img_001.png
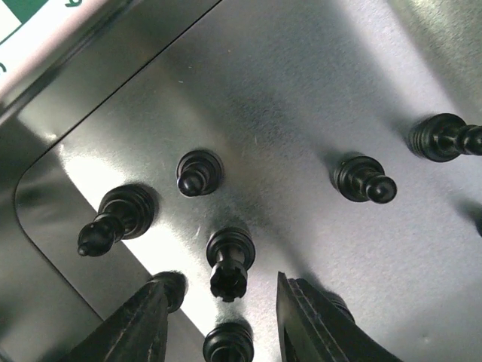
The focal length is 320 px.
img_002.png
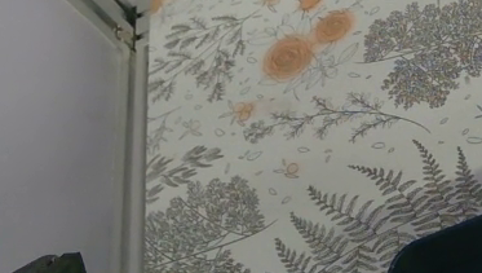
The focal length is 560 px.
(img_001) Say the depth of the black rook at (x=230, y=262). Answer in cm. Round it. approx. 10 cm
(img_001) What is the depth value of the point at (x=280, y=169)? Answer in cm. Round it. approx. 12 cm
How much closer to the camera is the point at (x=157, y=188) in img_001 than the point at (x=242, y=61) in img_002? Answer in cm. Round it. 32 cm
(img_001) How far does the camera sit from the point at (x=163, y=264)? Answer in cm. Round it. approx. 12 cm
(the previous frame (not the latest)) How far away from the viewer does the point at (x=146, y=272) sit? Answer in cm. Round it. approx. 12 cm
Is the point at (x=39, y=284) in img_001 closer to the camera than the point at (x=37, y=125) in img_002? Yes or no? yes
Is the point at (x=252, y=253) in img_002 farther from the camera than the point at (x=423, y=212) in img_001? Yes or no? yes
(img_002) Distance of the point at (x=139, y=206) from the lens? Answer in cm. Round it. approx. 42 cm
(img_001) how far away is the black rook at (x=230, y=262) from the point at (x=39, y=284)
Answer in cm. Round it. approx. 8 cm
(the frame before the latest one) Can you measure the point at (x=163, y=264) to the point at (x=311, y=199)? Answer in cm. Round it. approx. 6 cm
